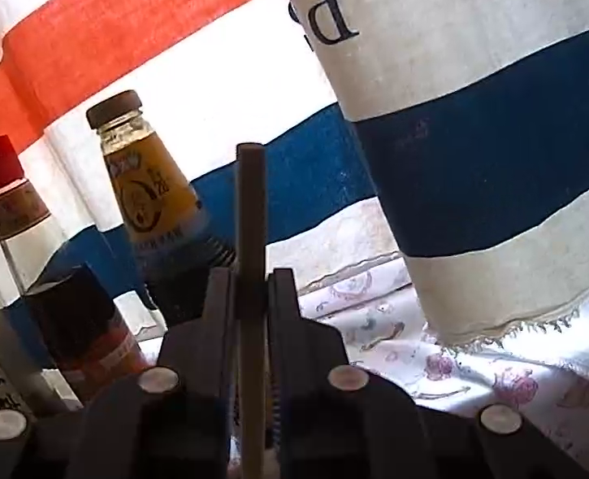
Estimate the camera's range to point (227,41). (Unit: centimeters) Format: JSON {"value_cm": 26.4}
For the log: distance between point (299,10) and point (62,428), in centimeters? Format: JSON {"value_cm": 17.2}
Compute the norm of the vector from point (415,204) to point (303,89). (Unit: centimeters) Format: JSON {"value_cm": 11.9}
In terms of depth, which comes first from the camera: point (123,76) or point (109,323)? Format: JSON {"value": "point (123,76)"}
Is the distance from the camera to point (415,204) greater than the distance to point (303,89)? Format: JSON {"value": false}
Would you say point (62,428) or point (299,10) is farther from the camera? Format: JSON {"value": "point (299,10)"}
I need the actual distance from point (109,323) to point (123,76), not the on-screen one. (Unit: centimeters) Format: JSON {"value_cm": 16.7}
